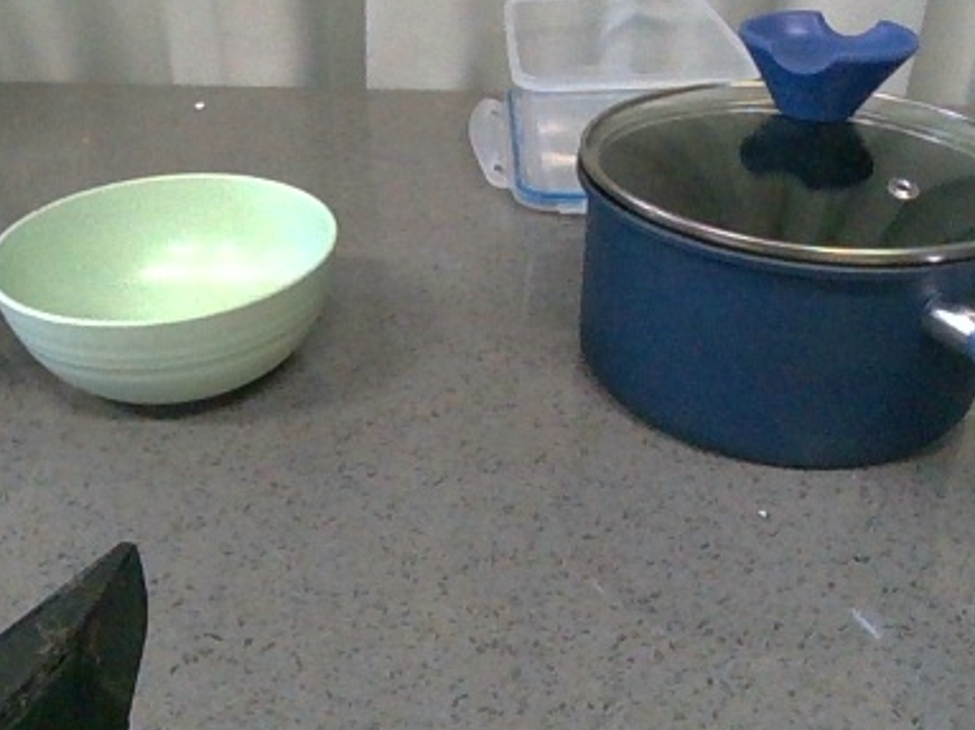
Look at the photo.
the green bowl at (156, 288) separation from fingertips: 0.371 meters.
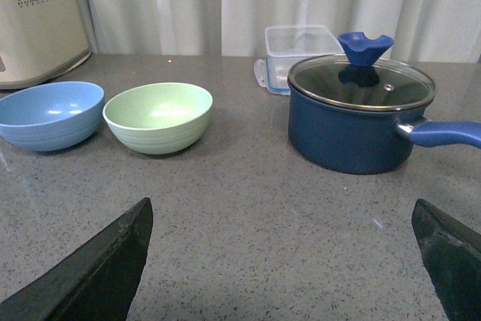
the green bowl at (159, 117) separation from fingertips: 0.371 meters.
